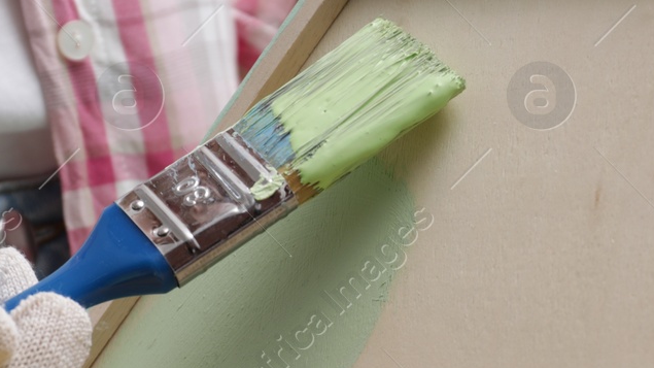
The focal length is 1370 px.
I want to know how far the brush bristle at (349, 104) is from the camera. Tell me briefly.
Roughly 0.342 m.
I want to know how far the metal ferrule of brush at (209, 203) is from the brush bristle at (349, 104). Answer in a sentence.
It comes to 0.043 m.
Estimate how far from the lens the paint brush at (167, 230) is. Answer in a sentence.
Its depth is about 0.330 m.
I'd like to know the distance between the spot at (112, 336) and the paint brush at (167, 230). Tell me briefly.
Close to 0.065 m.
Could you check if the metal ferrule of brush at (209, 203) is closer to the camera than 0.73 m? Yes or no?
yes
